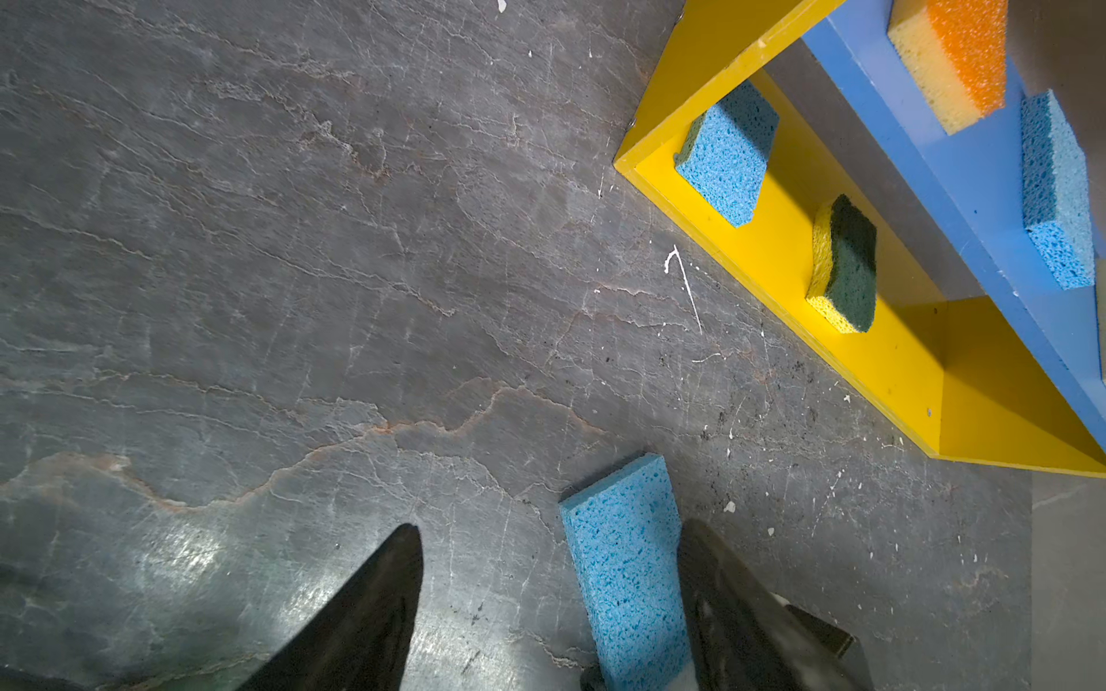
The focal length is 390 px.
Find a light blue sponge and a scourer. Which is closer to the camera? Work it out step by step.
Light blue sponge: pixel (727, 145), depth ~ 31.3 cm
Scourer: pixel (843, 281), depth ~ 35.2 cm
Compare the depths: 31.3 < 35.2
Answer: light blue sponge
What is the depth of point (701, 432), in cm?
29.5
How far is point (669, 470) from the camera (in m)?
0.28
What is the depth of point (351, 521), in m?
0.19
